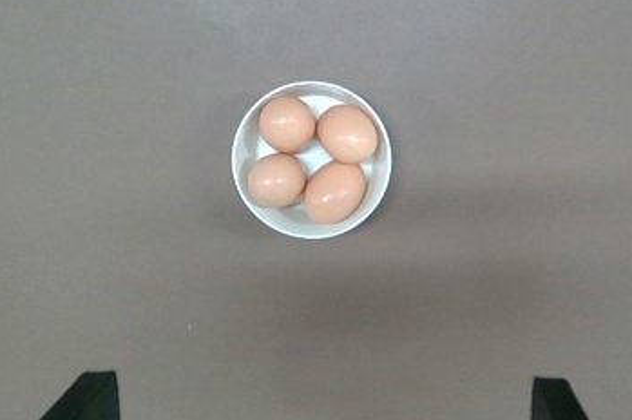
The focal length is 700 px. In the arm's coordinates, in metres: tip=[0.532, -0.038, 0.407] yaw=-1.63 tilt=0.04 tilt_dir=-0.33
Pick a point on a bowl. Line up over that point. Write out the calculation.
Bowl: pixel (243, 162)
Where the gripper would land: (354, 177)
Gap right in the image ~ -0.085 m
Gap up in the image ~ 0.012 m
Image right, in the arm's axes = (cos(yaw), sin(yaw)) = (cos(-1.63), sin(-1.63)) = (-0.059, -0.998)
Image up, in the arm's axes = (-sin(yaw), cos(yaw)) = (0.998, -0.059)
Move = gap right * image right + gap up * image up = -0.085 * (-0.059, -0.998) + 0.012 * (0.998, -0.059) = (0.017, 0.084) m
Goal = tip + move = (0.532, -0.038) + (0.017, 0.084) = (0.549, 0.046) m
Length of the move = sqrt(0.017**2 + 0.084**2) = 0.086 m
Lined up already (within 0.02 m)? 0.086 >= 0.02, so no
